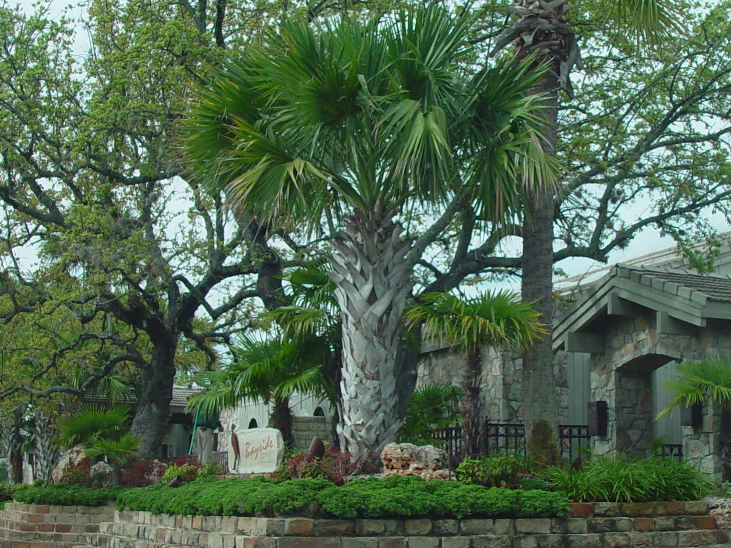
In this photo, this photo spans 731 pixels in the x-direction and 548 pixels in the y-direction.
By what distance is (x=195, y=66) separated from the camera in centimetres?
1589

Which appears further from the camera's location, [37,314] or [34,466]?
[34,466]

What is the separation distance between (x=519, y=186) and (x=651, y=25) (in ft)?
9.27

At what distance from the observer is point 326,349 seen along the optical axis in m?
13.8

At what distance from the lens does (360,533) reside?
9.56 meters

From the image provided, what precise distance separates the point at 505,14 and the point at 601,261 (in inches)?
170

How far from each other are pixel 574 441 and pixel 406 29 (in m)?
7.98

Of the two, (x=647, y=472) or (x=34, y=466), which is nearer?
(x=647, y=472)

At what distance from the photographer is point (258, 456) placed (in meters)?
11.5

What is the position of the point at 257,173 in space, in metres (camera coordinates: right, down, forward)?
(-1.15, -1.08, 11.35)

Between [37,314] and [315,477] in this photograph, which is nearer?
[315,477]

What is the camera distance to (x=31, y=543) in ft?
62.1

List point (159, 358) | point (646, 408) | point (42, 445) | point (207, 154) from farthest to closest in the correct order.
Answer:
point (42, 445) → point (159, 358) → point (646, 408) → point (207, 154)

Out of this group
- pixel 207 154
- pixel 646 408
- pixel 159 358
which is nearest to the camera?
pixel 207 154

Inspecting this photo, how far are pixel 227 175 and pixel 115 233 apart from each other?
4.85 m

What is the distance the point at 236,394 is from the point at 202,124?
353 centimetres

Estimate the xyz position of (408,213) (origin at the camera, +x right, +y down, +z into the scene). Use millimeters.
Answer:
(498, -696, 12096)

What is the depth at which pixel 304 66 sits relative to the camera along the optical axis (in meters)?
11.3

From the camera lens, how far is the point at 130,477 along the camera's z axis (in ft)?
61.5

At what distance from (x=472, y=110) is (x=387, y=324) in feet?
8.67

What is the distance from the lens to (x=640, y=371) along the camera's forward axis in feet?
50.8

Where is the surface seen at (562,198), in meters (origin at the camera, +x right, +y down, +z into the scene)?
(2.82, -1.08, 14.85)

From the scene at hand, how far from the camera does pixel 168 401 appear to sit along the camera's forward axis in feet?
65.7
